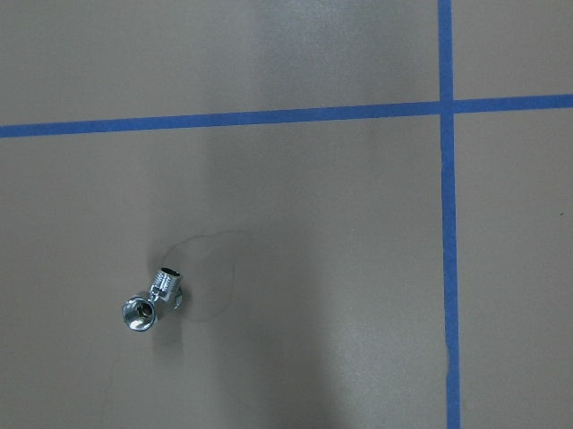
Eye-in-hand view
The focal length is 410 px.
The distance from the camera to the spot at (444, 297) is thirty-two centimetres.
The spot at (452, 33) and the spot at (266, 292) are twenty-five centimetres apart.
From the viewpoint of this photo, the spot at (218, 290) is thirty-four centimetres away.
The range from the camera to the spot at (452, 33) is thirty-two centimetres.
